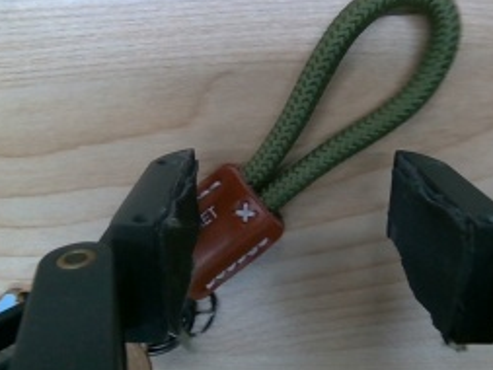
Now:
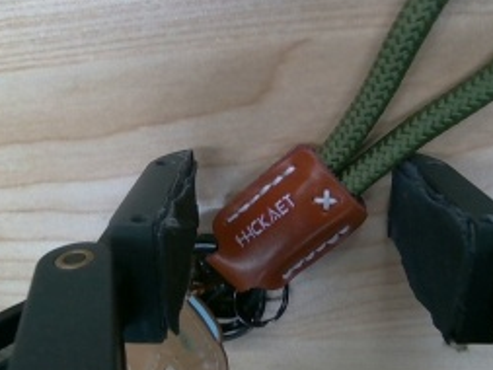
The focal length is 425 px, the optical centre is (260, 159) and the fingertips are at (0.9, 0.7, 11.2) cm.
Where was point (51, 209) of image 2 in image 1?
out of view
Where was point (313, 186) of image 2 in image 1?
[235, 200]
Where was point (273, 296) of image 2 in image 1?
[205, 308]
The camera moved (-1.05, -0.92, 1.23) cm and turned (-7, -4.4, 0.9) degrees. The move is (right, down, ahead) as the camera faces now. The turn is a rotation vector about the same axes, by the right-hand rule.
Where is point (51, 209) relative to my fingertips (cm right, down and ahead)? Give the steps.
Same point in image 1: out of view, so can't triangulate
Depth ≈ 11.9 cm
Right of the camera = (x − centre x) × depth / focal length = (51 − 260) × 11.9 / 425 = -5.9 cm
Down from the camera = (y − centre y) × depth / focal length = (209 − 159) × 11.9 / 425 = 1.4 cm
From the fingertips = (right, down, depth) − fingertips = (-5.9, 1.4, 11.9) − (0.9, 0.7, 11.2) = (-6.8, 0.7, 0.7) cm
Between the fingers? no
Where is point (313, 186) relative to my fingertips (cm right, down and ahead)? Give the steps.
Same point in image 1: (235, 200)
Lens distortion: small
With the camera's turn undone = (235, 200) rotated by (7, 4.4, -0.9) degrees = (268, 148)
Parallax in x = 268 − 313 = -45 px
Pixels from centre = 268 − 260 = 8 px
Depth = (focal length × move right − pixels from centre × move ahead) / parallax = (425 × (-1.05) − 8 × 1.23) / (-45) = (-446.25 − 9.84) / (-45) = -456.09 / (-45) = 10.1 cm
Right of the camera = (x − centre x) × depth / focal length = (313 − 260) × 10.1 / 425 = 1.3 cm
Down from the camera = (y − centre y) × depth / focal length = (186 − 159) × 10.1 / 425 = 0.6 cm
From the fingertips = (right, down, depth) − fingertips = (1.3, 0.6, 10.1) − (0.9, 0.7, 11.2) = (0.4, -0.1, -1.1) cm
Between the fingers? yes
